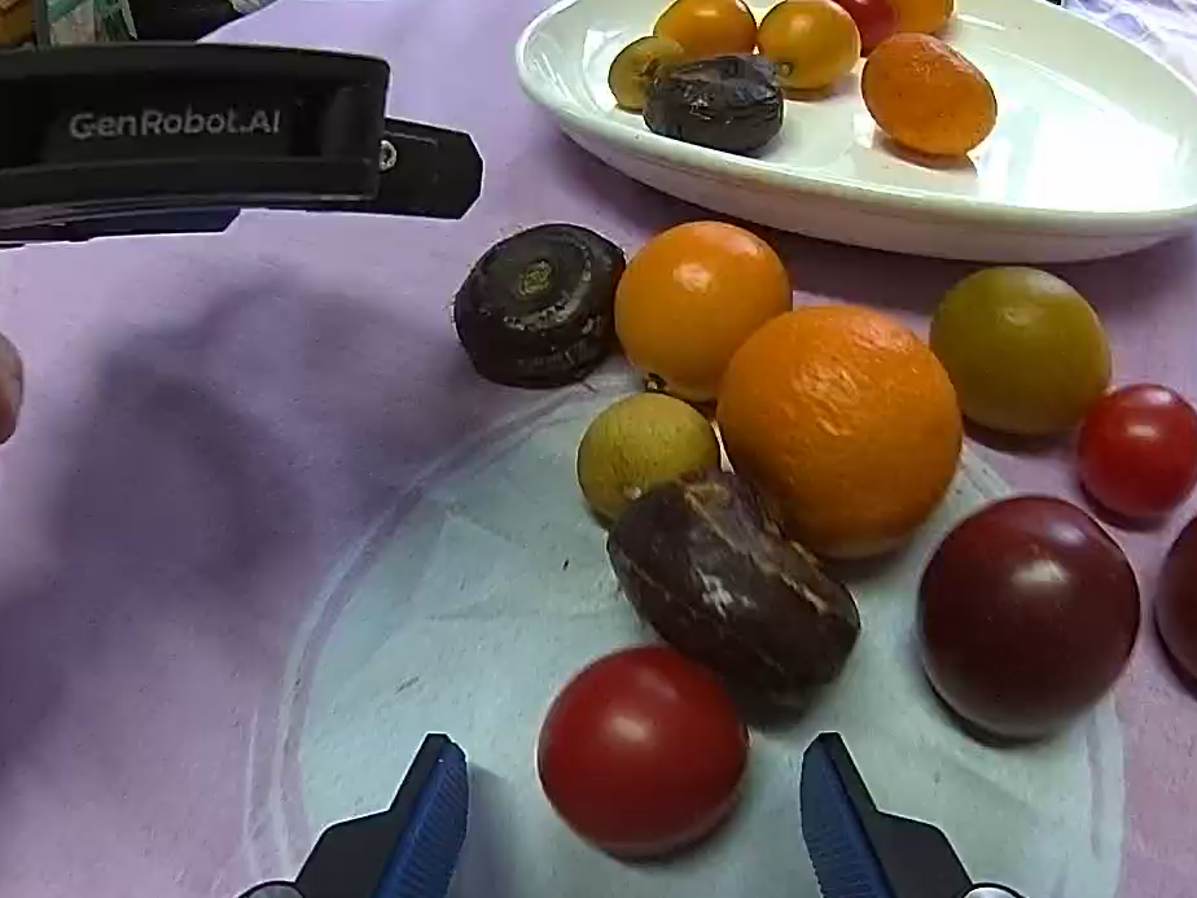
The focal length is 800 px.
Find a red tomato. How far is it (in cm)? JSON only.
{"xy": [643, 741], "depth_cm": 10.5}
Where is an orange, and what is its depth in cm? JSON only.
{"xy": [837, 408], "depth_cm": 12.4}
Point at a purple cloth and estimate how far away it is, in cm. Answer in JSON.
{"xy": [311, 408], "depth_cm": 18.3}
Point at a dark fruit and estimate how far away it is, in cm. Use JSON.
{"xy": [1031, 607], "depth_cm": 10.8}
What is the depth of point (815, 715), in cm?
13.1
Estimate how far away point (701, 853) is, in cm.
11.9
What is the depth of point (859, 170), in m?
0.220
